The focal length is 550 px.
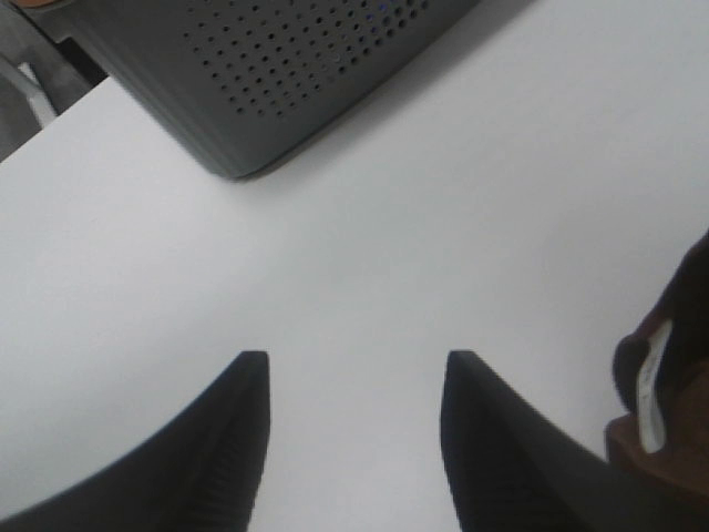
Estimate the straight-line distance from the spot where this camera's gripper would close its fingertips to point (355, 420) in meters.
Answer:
0.17

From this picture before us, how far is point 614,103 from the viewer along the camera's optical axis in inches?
12.87

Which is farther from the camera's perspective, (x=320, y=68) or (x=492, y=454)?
(x=320, y=68)

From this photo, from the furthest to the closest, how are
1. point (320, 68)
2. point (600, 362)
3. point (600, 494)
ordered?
point (320, 68) → point (600, 362) → point (600, 494)

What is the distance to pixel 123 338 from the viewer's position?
35.6cm

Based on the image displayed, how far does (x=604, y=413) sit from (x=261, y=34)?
0.26 metres

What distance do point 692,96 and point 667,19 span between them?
68mm

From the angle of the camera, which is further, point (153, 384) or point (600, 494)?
point (153, 384)

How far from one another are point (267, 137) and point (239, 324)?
0.403ft

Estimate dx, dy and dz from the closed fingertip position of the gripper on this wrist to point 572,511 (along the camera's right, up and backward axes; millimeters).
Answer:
(25, 1, 56)

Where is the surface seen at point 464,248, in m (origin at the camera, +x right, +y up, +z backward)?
(0.061, -0.001, -0.309)

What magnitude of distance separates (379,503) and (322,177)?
205 millimetres

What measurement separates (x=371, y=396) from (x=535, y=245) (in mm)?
117

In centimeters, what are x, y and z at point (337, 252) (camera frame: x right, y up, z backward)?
(-1.1, -0.3, -33.7)

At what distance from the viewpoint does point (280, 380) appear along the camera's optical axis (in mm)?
303

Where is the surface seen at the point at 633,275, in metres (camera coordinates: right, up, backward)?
(0.134, -0.014, -0.270)

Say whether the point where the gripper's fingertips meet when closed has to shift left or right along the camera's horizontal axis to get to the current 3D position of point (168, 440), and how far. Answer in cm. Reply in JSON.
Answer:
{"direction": "left", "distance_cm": 2.7}

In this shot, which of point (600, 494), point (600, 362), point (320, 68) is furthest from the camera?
point (320, 68)

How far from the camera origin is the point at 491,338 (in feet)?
0.91

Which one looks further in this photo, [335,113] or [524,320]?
[335,113]

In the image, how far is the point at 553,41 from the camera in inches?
14.49

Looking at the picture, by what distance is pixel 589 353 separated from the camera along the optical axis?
25.8 cm

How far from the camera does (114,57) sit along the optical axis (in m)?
0.28

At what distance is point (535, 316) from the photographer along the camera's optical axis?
0.903ft

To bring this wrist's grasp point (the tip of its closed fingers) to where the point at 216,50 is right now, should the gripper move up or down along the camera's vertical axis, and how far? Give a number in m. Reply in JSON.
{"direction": "up", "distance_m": 0.138}

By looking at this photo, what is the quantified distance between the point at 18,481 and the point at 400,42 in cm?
35.8

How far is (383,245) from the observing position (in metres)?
0.33
